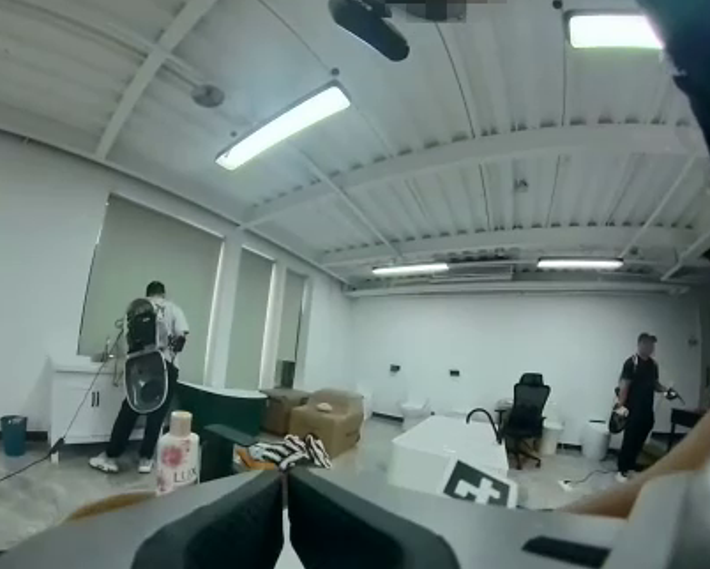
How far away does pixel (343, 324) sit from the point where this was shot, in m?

5.470 m

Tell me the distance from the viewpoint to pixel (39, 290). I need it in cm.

124.5 cm

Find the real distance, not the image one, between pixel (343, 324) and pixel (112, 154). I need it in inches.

185.3 in

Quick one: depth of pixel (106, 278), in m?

1.857 m

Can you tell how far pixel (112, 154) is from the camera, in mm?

1761 mm

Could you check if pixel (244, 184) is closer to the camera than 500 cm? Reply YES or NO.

YES

